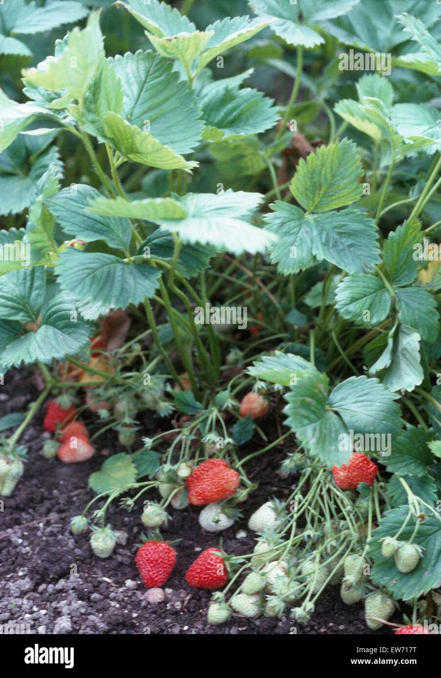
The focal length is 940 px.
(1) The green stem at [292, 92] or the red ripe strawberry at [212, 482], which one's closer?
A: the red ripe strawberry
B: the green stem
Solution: A: the red ripe strawberry
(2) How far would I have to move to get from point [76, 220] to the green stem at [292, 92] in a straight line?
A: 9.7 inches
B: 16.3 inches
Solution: A: 9.7 inches
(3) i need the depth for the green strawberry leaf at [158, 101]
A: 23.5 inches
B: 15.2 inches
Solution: A: 23.5 inches
